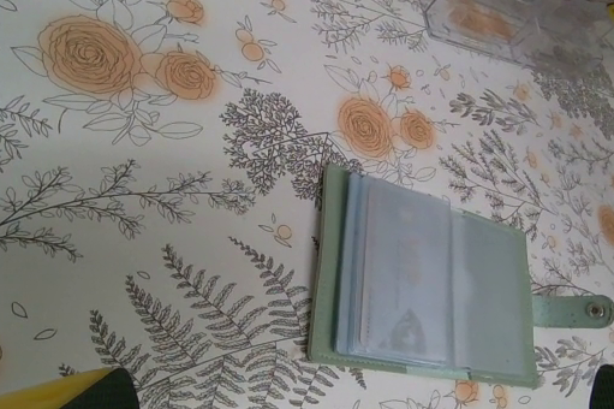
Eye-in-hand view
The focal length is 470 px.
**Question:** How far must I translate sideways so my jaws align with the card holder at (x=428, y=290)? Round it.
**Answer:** 4 centimetres right

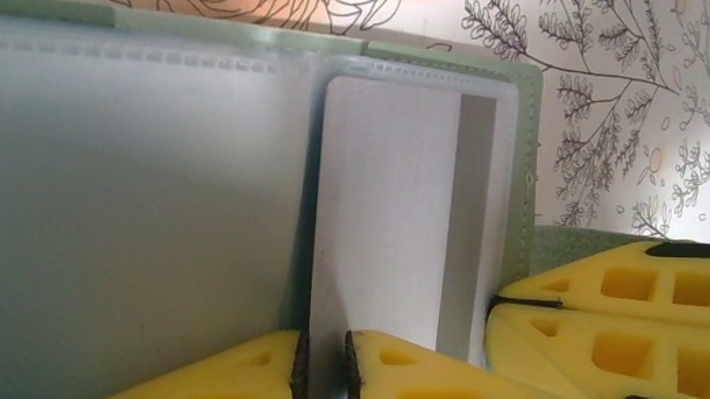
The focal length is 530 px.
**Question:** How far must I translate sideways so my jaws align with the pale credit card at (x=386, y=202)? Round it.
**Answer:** 1 centimetre right

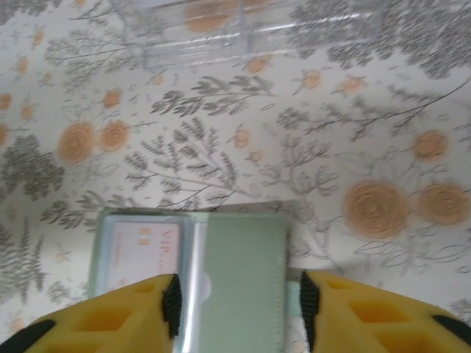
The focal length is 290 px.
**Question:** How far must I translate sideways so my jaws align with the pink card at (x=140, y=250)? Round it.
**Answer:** 7 centimetres left

